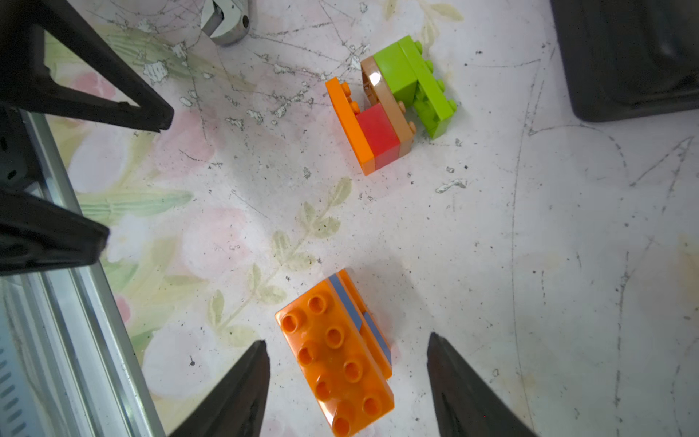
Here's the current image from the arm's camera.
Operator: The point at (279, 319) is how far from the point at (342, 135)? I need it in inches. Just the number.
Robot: 5.5
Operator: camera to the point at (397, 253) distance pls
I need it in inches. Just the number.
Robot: 7.3
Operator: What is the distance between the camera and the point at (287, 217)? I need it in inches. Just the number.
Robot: 7.9
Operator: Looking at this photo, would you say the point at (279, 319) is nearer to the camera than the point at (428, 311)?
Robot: Yep.
